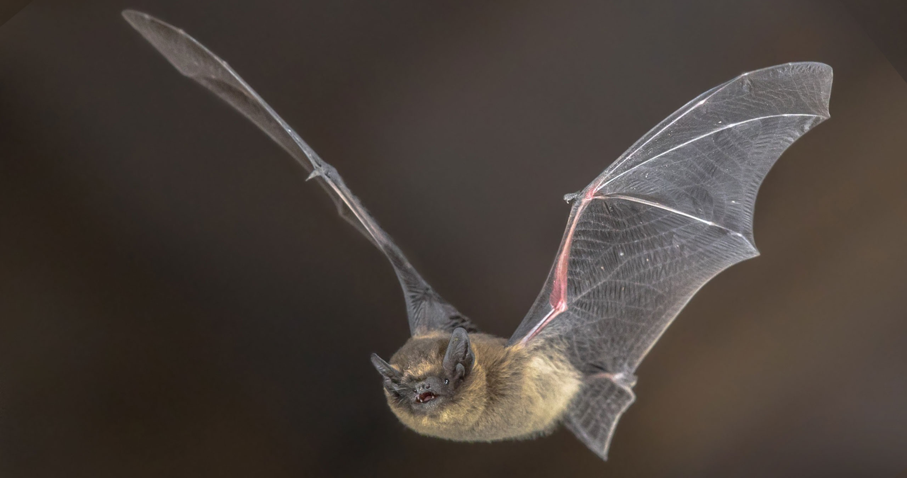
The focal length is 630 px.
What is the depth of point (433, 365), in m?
0.104
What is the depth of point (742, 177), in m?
0.127
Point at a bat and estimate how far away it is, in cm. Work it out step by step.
Position in the image: (590, 271)
Endpoints: (405, 293), (824, 119)
Apparent size = sqrt((824 - 405)^2 + (293 - 119)^2) = 454 px
Real size ≈ 8.7 cm
Distance from the camera = focal length * real size / apparent size = 630 * 8.7 / 454 = 12.1 cm
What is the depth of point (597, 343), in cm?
11.9
